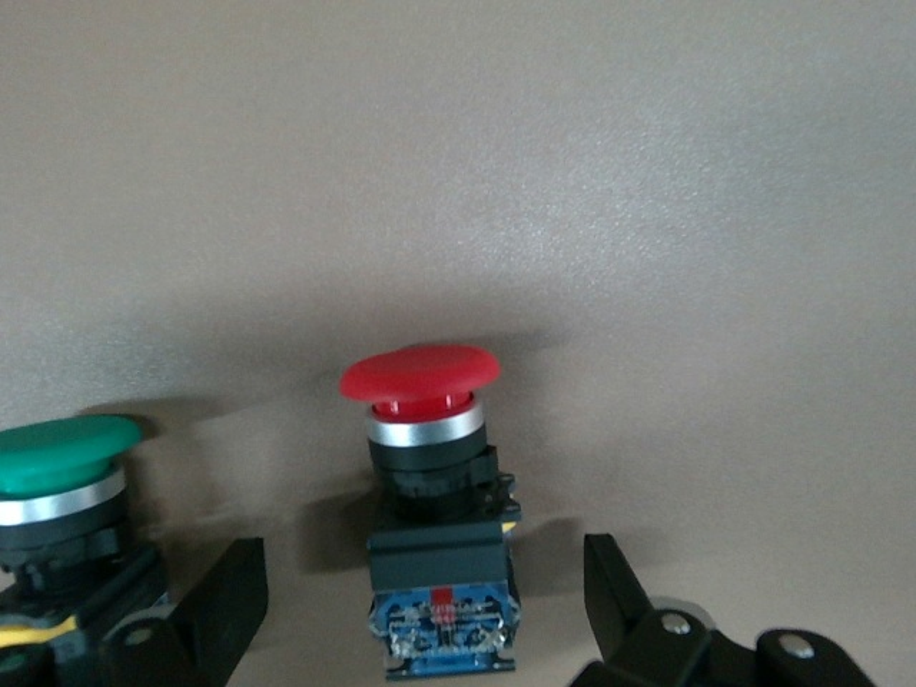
Q: Give the depth of the green-capped button at (x=55, y=457) relative to the camera. (in inches)
A: approx. 5.2 in
Q: Estimate the camera's range to the red button at (x=418, y=382). (in inches)
A: approx. 5.2 in
